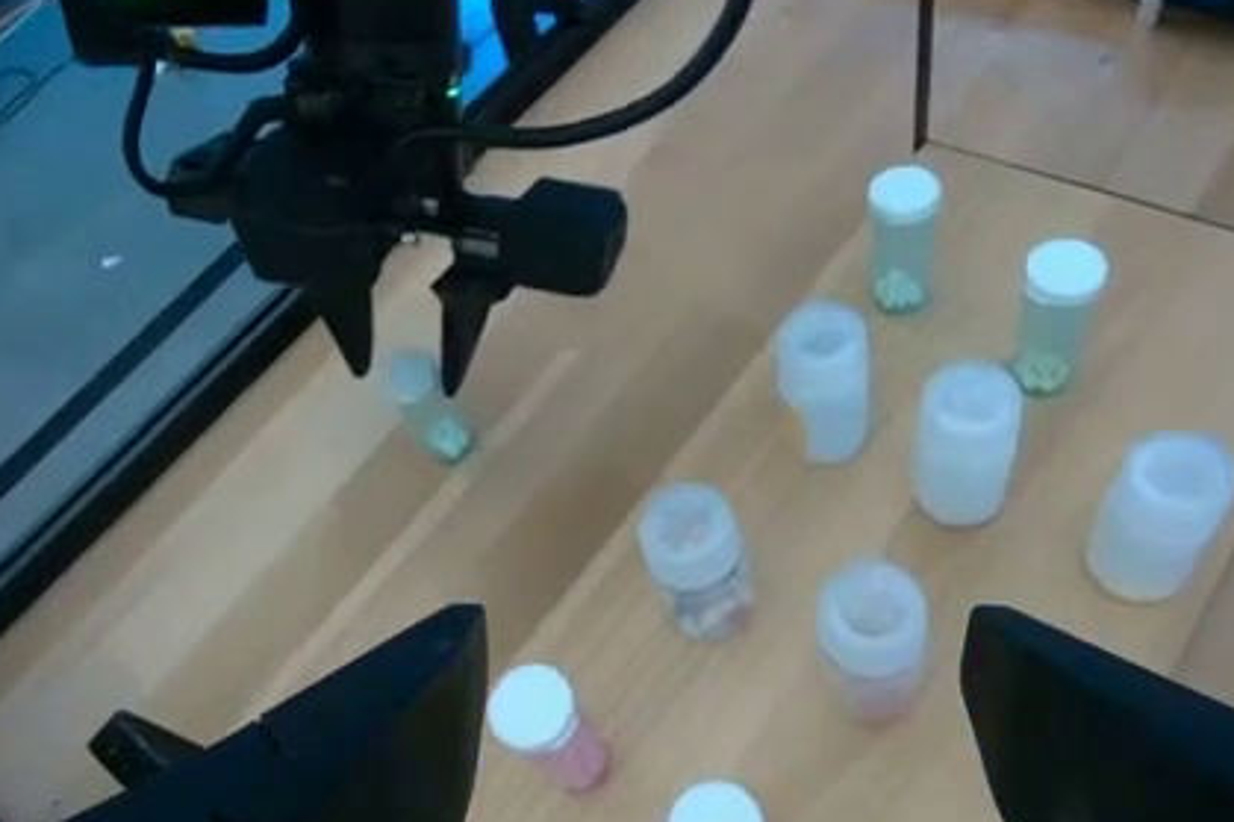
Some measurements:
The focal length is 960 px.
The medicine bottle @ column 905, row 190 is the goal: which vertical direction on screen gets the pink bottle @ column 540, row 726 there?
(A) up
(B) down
A
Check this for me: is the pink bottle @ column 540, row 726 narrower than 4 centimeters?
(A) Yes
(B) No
A
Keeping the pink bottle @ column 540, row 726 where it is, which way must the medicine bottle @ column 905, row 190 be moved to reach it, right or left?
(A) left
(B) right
A
